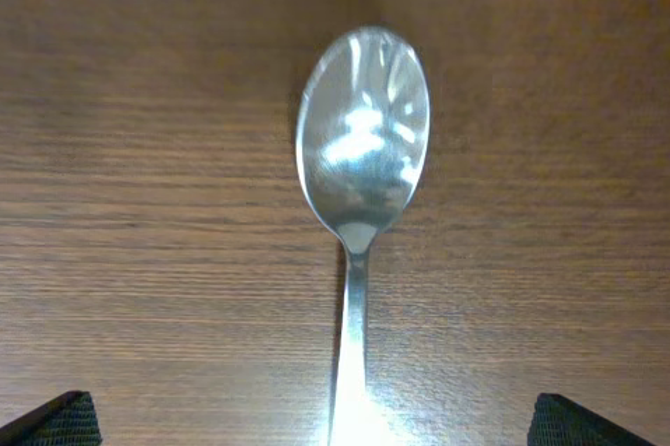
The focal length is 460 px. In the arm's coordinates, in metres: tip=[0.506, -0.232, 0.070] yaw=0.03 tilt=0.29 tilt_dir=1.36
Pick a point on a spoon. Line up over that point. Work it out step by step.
Spoon: at (361, 137)
Where the gripper would land: (295, 315)
Gap right in the picture ≈ 0.019 m
Gap up in the picture ≈ 0.061 m
Picture right, in the arm's axes = (cos(yaw), sin(yaw)) = (cos(0.03), sin(0.03)) = (1.000, 0.030)
Picture up, in the arm's axes = (-sin(yaw), cos(yaw)) = (-0.030, 1.000)
Move = gap right · picture right + gap up · picture up = 0.019 · (1.000, 0.030) + 0.061 · (-0.030, 1.000) = (0.017, 0.062) m
Target = tip + move = (0.506, -0.232) + (0.017, 0.062) = (0.523, -0.170) m
Length of the move = √(0.017² + 0.062²) = 0.064 m
Already lined up (within 0.02 m)? 0.064 ≥ 0.02, so no
